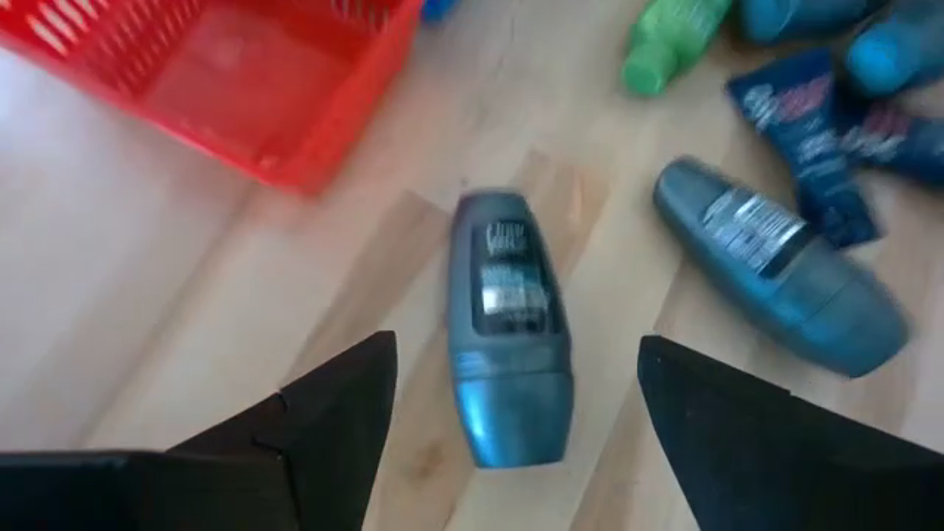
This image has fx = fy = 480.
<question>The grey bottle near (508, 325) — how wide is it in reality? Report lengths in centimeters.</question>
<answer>~4.6 centimeters.</answer>
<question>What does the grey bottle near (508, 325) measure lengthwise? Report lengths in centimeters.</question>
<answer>~11.1 centimeters.</answer>
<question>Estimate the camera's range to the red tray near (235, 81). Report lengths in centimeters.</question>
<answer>~21.7 centimeters.</answer>
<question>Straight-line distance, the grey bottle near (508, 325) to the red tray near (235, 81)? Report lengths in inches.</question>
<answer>~6.6 inches.</answer>
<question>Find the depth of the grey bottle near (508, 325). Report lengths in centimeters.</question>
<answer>~17.6 centimeters.</answer>
